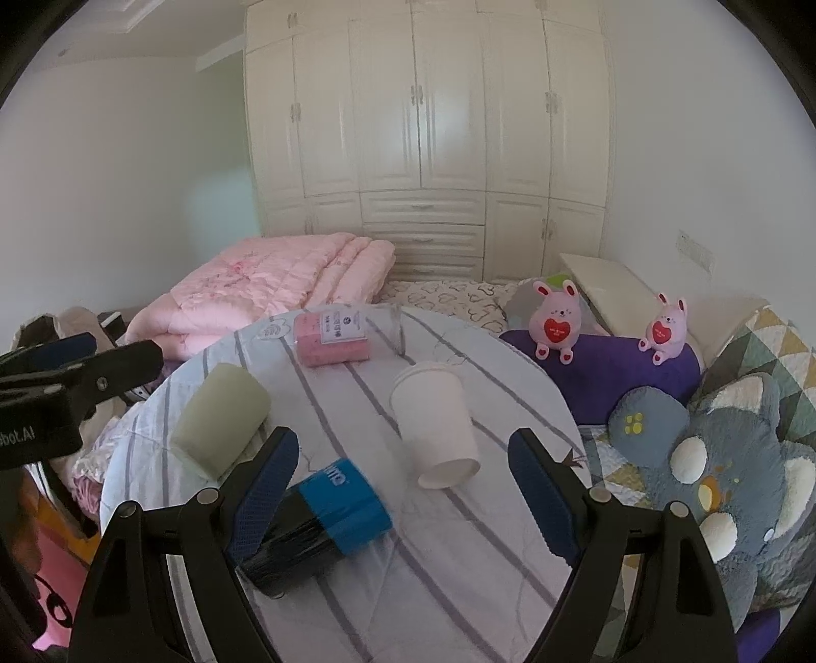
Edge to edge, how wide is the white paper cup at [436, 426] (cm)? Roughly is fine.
6cm

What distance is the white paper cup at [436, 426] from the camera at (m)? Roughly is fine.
0.23m

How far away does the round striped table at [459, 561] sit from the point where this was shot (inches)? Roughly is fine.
7in

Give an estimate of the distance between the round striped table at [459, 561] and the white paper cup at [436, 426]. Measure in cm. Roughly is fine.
11cm

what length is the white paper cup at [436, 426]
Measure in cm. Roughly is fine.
11cm

